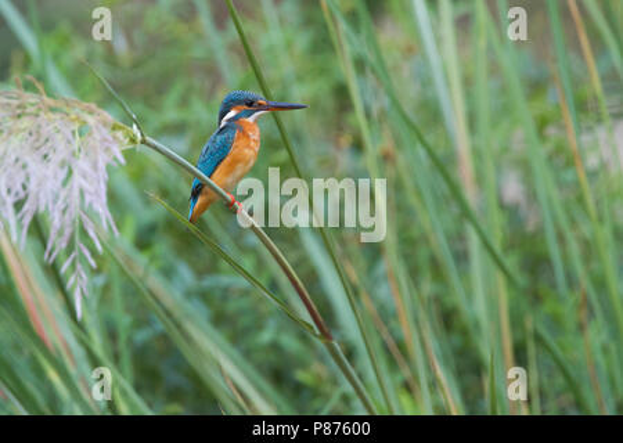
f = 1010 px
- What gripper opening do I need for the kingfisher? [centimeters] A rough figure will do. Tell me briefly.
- Best guess: 4 centimeters.
